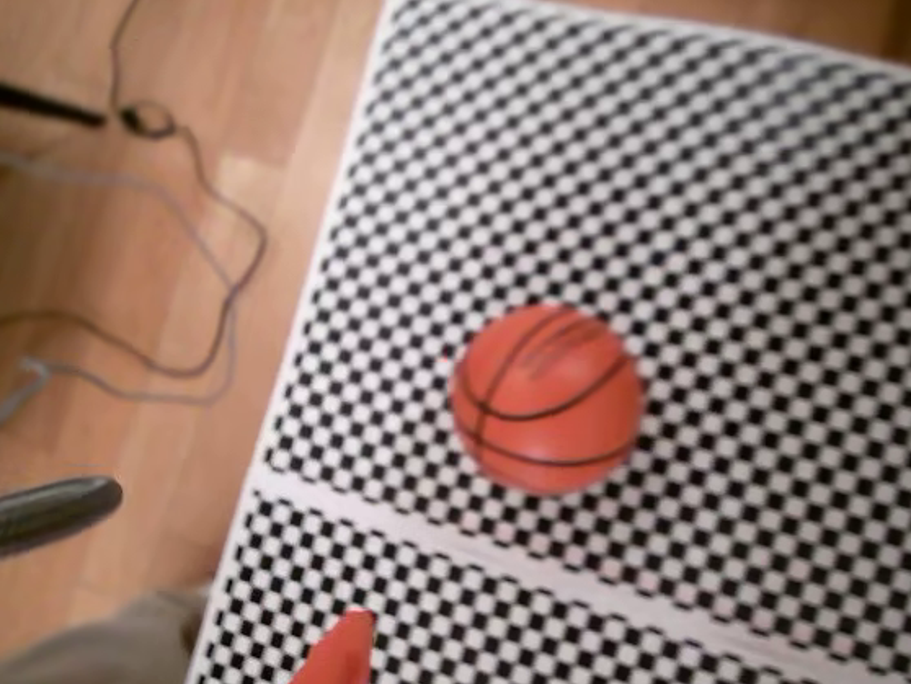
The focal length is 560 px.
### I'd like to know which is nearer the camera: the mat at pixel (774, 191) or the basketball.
the basketball

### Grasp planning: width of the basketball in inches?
2.2 inches

